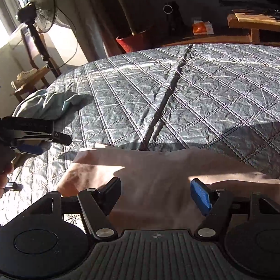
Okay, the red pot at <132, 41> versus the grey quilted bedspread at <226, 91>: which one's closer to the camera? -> grey quilted bedspread
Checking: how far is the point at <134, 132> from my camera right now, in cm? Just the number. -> 29.7
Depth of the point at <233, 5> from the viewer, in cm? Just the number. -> 64.5
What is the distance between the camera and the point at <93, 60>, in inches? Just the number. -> 47.4
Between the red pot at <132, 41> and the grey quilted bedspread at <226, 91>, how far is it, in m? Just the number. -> 0.881
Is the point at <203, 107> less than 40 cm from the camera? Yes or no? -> Yes.
